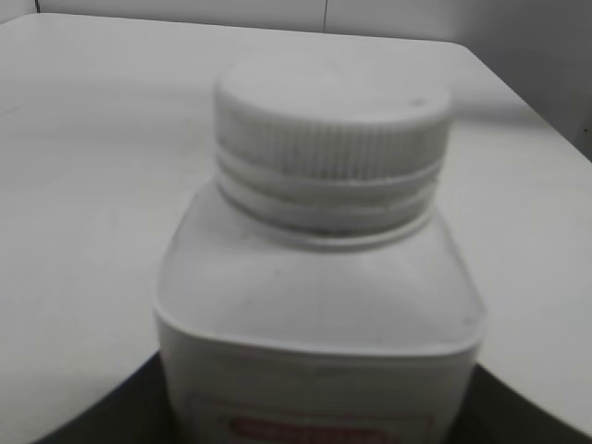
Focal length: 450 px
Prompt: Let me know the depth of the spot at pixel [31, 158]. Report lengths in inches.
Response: 10.9 inches.

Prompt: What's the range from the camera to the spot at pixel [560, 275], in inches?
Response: 8.8 inches.

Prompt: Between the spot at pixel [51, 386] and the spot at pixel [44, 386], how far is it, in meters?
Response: 0.002 meters.

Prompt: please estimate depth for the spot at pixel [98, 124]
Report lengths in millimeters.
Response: 324 millimeters.

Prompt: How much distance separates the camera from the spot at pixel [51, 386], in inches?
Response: 6.0 inches.

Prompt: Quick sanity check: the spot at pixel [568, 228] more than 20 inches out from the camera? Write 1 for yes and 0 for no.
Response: 0

